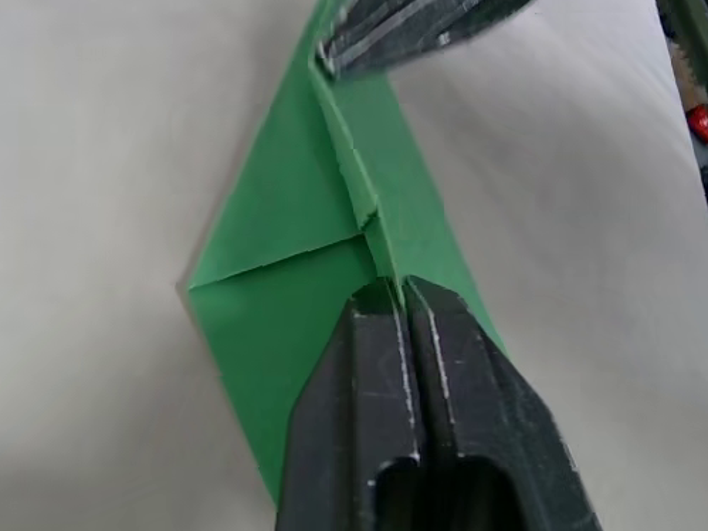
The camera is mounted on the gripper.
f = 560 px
Question: the spot at (x=88, y=9) further from lens than the spot at (x=566, y=64)
Answer: no

Question: Is the spot at (x=647, y=44) in excess of 10 cm from the lens?
Answer: yes

Question: From this vantage point, how far off is the spot at (x=290, y=182), in cm?
Answer: 11.7

Question: i need the depth for the spot at (x=305, y=442)
I need it in cm.
Answer: 6.2

Question: camera to the spot at (x=249, y=313) distance pls
I need it in cm.
Answer: 10.3

Question: Find out if the spot at (x=351, y=44) is farther than 26 cm from the camera
Answer: no

